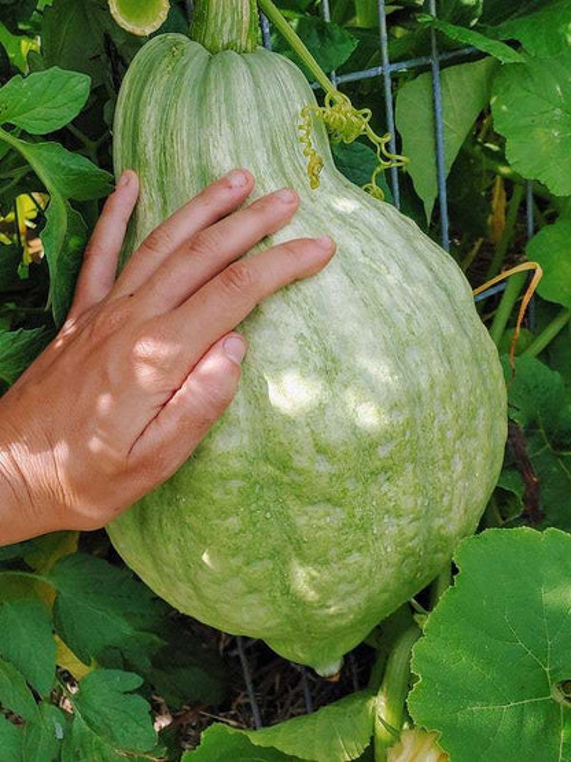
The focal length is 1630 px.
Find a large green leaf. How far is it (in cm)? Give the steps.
Position in the image: (455, 118)
Opposite edges: (415, 188), (467, 63)
Size in the image = sqrt((467 - 415)^2 + (188 - 63)^2) = 135 px
True size ≈ 7.5 cm
Distance = focal length * true size / size in the image = 1630 * 7.5 / 135 = 90.6 cm
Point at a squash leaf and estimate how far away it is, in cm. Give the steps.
Position in the image: (299, 735)
Opposite edges: (187, 755), (372, 722)
Size in the image = sqrt((372 - 187)^2 + (755 - 722)^2) = 188 px
True size ≈ 9.6 cm
Distance = focal length * true size / size in the image = 1630 * 9.6 / 188 = 83.2 cm
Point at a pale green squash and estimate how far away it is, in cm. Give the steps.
Position in the image: (312, 381)
Opposite edges: (246, 56), (356, 644)
Size in the image = sqrt((356 - 246)^2 + (644 - 56)^2) = 598 px
True size ≈ 27.7 cm
Distance = focal length * true size / size in the image = 1630 * 27.7 / 598 = 75.5 cm
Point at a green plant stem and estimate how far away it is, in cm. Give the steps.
Position in the image: (394, 694)
Opposite edges: (378, 761), (412, 625)
Size in the image = sqrt((412 - 378)^2 + (761 - 625)^2) = 140 px
True size ≈ 7.3 cm
Distance = focal length * true size / size in the image = 1630 * 7.3 / 140 = 85.0 cm
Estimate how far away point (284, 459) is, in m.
0.73
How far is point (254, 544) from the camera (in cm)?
74.7
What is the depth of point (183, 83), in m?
0.76
